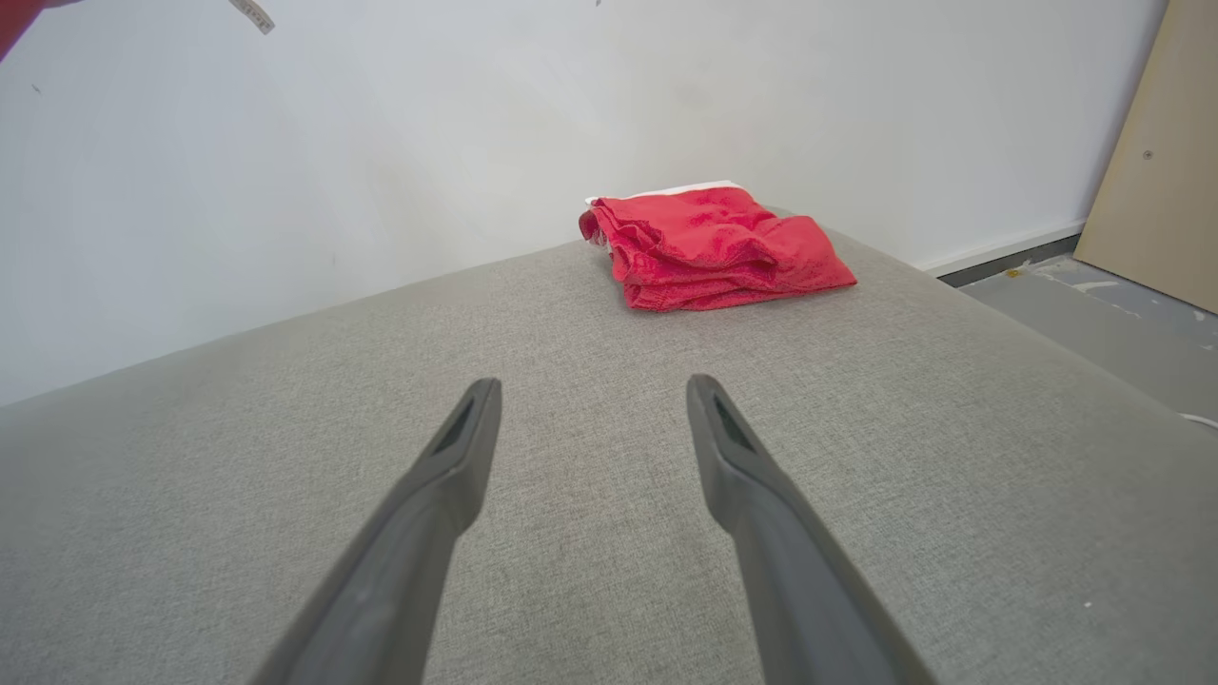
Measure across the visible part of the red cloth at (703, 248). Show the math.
True span: about 14.2 cm
Endpoints: (612, 257), (827, 238)
Apparent span = sqrt((827 - 612)^2 + (257 - 238)^2) = 216 px
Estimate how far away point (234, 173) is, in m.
0.490
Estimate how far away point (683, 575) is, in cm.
17.6
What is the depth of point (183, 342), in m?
0.558
